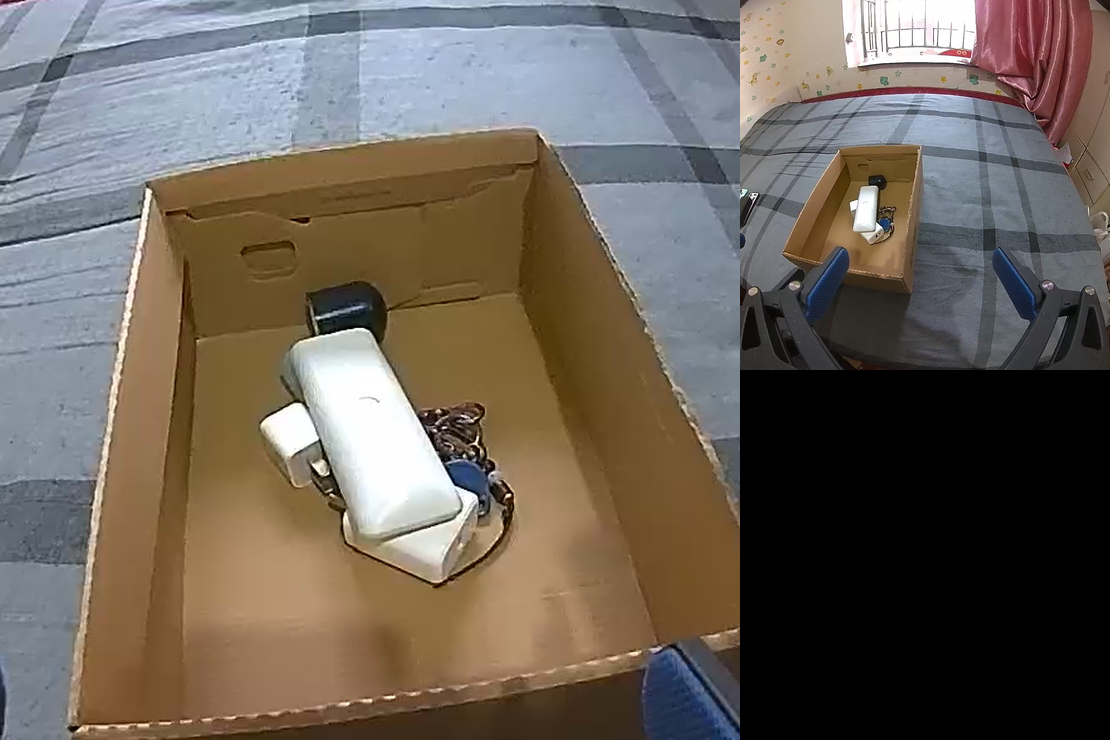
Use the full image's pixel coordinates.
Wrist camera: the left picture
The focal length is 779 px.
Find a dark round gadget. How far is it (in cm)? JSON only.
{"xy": [347, 311], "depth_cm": 42.4}
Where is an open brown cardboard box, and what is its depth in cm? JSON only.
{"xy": [595, 364], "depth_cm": 35.6}
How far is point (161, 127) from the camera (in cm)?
65.3
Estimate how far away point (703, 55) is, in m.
0.665
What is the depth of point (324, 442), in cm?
36.2
